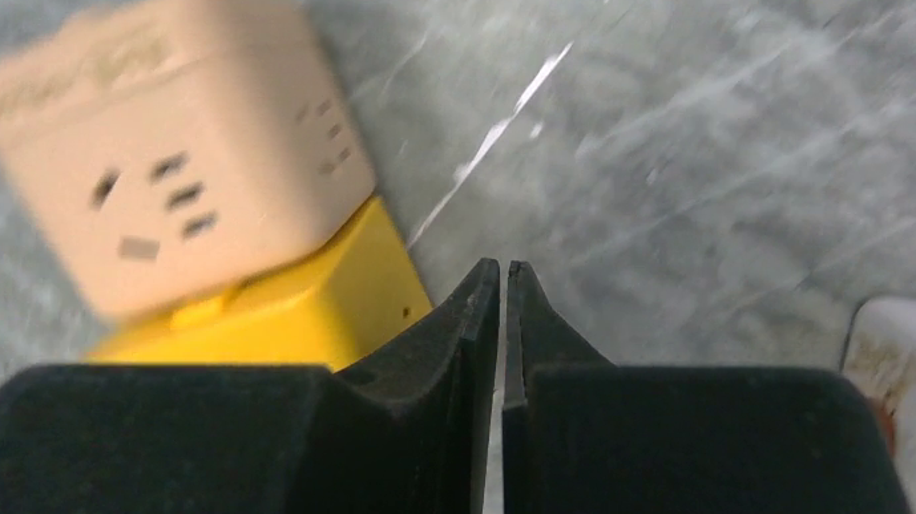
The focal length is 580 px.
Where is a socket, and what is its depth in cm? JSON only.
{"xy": [164, 124], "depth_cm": 11.0}
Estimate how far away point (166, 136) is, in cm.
11.0
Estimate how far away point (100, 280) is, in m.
0.12
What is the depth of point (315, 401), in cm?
3.3
